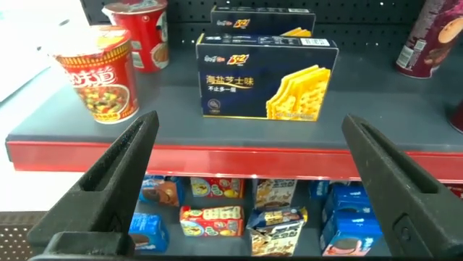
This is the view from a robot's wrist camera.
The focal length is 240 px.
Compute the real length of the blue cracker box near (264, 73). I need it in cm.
14.5 cm
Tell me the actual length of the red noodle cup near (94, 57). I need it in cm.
11.6 cm
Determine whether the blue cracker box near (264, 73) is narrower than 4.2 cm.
no
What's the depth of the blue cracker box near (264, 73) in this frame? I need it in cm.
25.9 cm
